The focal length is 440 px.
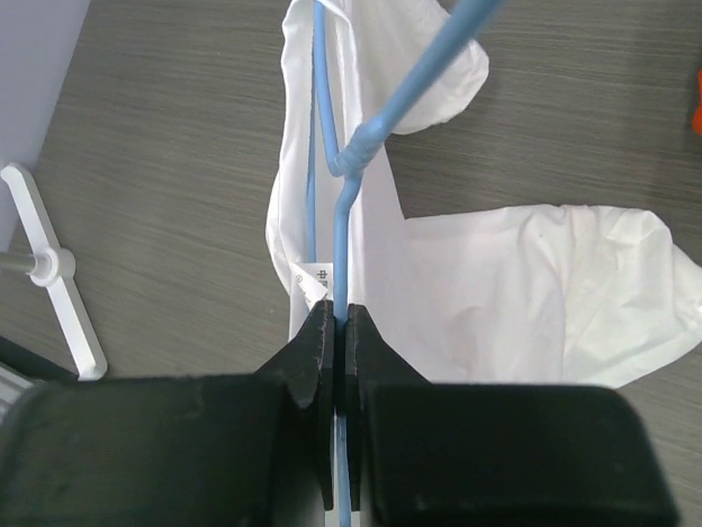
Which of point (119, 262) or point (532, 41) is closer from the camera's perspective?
point (532, 41)

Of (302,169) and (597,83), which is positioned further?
(597,83)

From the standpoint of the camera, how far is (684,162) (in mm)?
405

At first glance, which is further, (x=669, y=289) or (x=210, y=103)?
(x=210, y=103)

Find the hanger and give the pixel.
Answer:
(341, 206)

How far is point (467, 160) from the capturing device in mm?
470

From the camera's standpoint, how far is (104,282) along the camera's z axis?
606 millimetres

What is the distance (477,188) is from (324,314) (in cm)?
37.3

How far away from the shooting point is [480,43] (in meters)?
0.480

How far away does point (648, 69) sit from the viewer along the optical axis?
16.72 inches

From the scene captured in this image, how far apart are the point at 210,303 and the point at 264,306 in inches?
3.00

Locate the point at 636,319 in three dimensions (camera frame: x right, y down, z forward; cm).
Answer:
(25.9, 5.1, 39.7)

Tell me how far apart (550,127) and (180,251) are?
1.510 ft

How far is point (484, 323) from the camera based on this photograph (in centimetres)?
42.0

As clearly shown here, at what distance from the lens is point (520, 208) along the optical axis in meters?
0.424

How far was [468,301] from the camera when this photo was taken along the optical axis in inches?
16.83

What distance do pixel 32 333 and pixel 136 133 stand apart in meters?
0.330

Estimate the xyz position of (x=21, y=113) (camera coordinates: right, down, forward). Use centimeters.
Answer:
(-49.6, -22.6, 65.6)
